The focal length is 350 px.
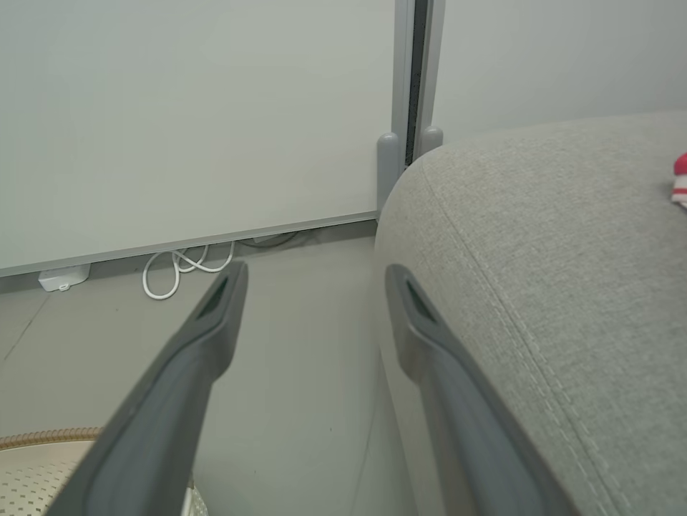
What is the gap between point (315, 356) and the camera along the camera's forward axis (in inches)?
22.51

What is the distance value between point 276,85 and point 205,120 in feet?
0.43

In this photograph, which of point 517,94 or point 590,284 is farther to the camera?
point 517,94

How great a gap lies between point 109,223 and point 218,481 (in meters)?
0.50

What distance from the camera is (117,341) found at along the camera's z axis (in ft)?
1.99

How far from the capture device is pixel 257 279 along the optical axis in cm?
71.1

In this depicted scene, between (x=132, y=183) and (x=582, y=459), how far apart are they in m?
0.69

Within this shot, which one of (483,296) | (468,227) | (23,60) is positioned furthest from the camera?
(23,60)

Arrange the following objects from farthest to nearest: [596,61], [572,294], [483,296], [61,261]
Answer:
[61,261], [596,61], [483,296], [572,294]

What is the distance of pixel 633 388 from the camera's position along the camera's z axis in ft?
0.48

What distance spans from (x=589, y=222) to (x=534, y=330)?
83 millimetres

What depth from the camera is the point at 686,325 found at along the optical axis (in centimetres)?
15.6

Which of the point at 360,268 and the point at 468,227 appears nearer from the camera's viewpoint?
the point at 468,227

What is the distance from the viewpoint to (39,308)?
676mm

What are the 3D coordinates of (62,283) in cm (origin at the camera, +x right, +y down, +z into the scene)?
(-61.4, 5.6, 71.3)

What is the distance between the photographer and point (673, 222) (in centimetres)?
20.1

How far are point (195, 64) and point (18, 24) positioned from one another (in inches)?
9.31

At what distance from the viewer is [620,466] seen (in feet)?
0.43

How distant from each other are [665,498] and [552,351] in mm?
64

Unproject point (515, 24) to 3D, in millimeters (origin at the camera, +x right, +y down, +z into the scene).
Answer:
(268, -363, 547)

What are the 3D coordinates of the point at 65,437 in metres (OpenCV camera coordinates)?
(-0.279, 0.181, 0.325)

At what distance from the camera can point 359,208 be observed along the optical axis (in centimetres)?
72.3

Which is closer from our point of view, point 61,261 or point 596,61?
point 596,61
